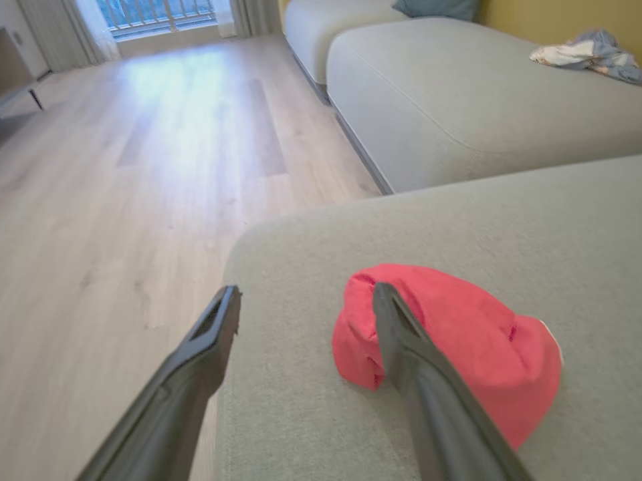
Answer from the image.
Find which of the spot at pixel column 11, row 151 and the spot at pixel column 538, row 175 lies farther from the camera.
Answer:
The spot at pixel column 11, row 151, I'd say.
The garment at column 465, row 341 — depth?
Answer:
Its depth is about 20.9 centimeters.
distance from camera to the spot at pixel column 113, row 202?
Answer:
Roughly 120.0 centimeters.
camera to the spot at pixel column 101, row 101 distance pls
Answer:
Close to 206.2 centimeters.
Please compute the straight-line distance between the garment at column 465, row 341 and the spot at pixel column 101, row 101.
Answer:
roughly 257.2 centimeters
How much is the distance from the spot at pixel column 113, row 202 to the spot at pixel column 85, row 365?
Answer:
Somewhere around 68.6 centimeters.
